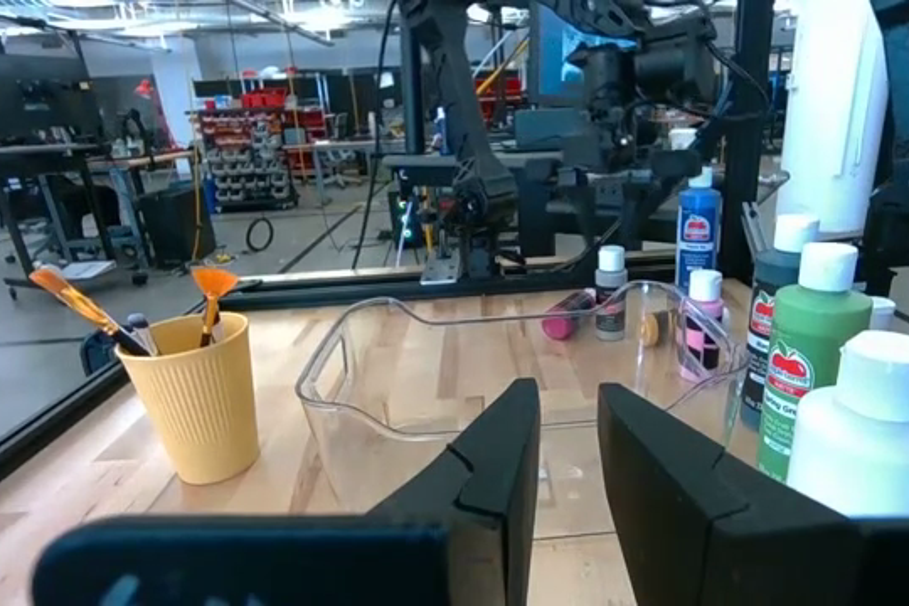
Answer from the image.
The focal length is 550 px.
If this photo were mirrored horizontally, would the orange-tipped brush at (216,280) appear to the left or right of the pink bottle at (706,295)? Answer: Right
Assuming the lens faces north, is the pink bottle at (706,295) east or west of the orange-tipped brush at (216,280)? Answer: East
